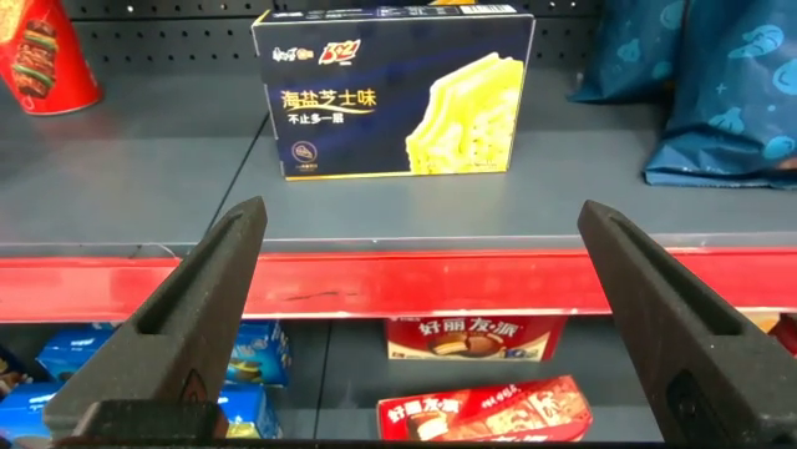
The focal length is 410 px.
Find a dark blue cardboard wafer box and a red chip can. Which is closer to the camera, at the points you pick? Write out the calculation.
Dark blue cardboard wafer box: at (394, 80), depth: about 26.3 cm
Red chip can: at (45, 72), depth: about 36.2 cm
Compare the depths: 26.3 < 36.2
Closer to the camera: dark blue cardboard wafer box
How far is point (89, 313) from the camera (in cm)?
25.4
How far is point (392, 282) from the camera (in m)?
0.25
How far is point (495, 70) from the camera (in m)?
0.26
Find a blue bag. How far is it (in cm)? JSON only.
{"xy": [638, 41], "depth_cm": 35.1}
